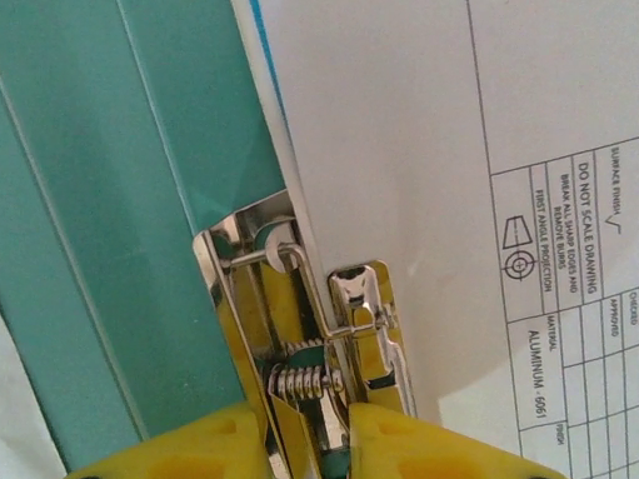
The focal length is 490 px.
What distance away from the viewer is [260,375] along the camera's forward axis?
0.080 meters

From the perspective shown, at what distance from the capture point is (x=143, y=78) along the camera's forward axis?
0.073 metres

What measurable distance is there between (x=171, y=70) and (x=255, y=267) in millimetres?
32

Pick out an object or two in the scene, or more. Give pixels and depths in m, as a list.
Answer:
- metal clip (309, 333): 0.081 m

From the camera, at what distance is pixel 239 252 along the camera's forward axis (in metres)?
0.077

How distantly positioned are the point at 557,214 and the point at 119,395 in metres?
0.081

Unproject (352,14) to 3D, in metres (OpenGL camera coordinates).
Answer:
(0.005, 0.034, -0.074)

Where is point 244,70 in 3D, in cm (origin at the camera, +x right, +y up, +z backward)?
(-1.1, 2.5, -7.2)

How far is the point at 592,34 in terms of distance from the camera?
0.257 ft

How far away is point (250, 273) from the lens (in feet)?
0.254

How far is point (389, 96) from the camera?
2.85 inches

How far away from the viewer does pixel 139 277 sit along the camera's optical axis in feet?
0.263

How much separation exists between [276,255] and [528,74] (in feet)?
0.155

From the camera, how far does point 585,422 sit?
0.320 ft

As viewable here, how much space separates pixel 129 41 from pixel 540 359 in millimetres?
87
